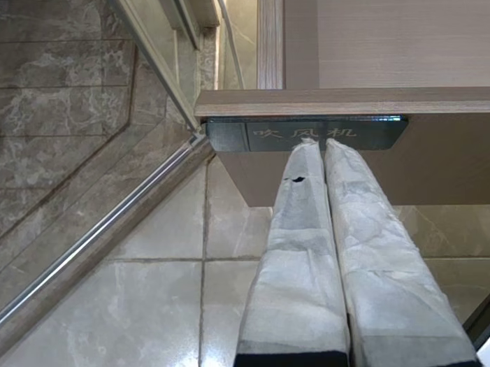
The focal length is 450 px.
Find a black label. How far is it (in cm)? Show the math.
Location: (260, 133)
Opposite edges: (208, 135), (403, 132)
Size in the image = √((403 - 208)² + (135 - 132)²) = 195 px
Real size ≈ 9.5 cm
Distance = focal length · real size / size in the image = 450 · 9.5 / 195 = 21.9 cm
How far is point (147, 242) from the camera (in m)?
0.631
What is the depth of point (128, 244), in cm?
63.0
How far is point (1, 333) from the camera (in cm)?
57.1
